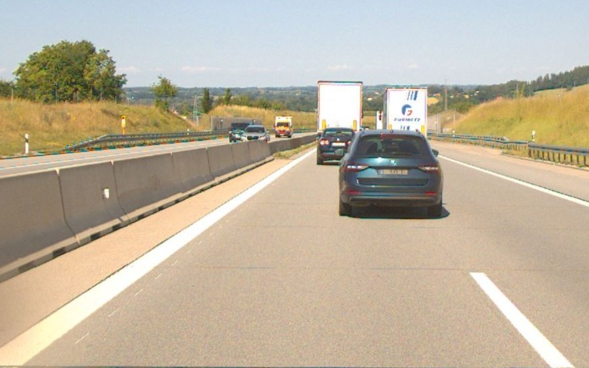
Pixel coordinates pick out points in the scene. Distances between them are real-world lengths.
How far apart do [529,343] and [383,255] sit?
17.9 feet

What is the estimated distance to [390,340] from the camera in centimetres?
802

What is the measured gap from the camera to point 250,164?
4064cm

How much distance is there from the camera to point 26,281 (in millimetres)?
11525

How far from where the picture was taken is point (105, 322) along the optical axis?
29.1ft

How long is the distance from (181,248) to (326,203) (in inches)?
330

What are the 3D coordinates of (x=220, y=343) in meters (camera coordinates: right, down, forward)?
(-0.52, 1.08, 7.96)

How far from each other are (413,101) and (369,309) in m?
60.0

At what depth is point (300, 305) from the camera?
31.3ft

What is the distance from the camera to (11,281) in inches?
459

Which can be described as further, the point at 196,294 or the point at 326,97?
the point at 326,97

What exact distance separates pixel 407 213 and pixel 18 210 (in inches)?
341

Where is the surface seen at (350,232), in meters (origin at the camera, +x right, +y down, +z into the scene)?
(0.83, 0.68, 16.27)

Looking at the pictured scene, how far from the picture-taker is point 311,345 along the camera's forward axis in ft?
26.2

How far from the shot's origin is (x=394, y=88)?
68656 mm

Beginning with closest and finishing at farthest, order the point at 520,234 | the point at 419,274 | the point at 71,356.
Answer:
the point at 71,356 < the point at 419,274 < the point at 520,234

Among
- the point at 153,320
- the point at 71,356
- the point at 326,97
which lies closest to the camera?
the point at 71,356

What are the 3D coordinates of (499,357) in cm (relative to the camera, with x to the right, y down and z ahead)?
(139, 112, 744)

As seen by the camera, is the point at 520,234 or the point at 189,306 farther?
the point at 520,234

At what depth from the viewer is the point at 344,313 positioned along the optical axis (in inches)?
362

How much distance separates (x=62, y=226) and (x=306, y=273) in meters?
4.14

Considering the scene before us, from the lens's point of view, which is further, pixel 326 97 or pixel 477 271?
pixel 326 97

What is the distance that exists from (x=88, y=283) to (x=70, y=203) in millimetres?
4051
